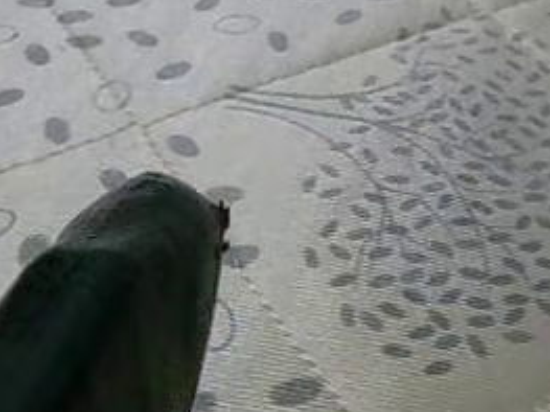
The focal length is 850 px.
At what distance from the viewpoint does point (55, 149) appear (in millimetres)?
194

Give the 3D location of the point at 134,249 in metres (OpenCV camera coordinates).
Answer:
(-0.012, 0.004, 0.081)

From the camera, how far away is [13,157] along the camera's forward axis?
0.192 meters

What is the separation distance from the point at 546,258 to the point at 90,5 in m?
0.134

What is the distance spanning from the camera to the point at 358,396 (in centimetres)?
15.2

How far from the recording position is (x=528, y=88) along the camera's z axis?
211mm

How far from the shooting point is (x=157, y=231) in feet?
0.287

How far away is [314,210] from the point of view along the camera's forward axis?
18.2cm

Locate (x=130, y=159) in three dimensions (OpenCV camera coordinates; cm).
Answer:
(-3.0, -1.0, 19.2)

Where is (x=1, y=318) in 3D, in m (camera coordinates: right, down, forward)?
(-0.021, 0.009, 0.073)

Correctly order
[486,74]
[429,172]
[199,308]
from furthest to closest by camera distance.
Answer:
[486,74] > [429,172] > [199,308]

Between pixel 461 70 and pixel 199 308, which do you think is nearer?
pixel 199 308

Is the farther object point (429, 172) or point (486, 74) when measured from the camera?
point (486, 74)

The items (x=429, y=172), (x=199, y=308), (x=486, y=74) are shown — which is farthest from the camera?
(x=486, y=74)

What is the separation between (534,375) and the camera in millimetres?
154

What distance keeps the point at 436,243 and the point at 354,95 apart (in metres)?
0.049

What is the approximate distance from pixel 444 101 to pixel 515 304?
0.062 meters

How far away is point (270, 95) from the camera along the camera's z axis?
8.16 inches

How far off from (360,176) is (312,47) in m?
0.048

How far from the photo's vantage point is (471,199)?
0.603 ft

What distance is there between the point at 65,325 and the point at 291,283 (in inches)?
3.99
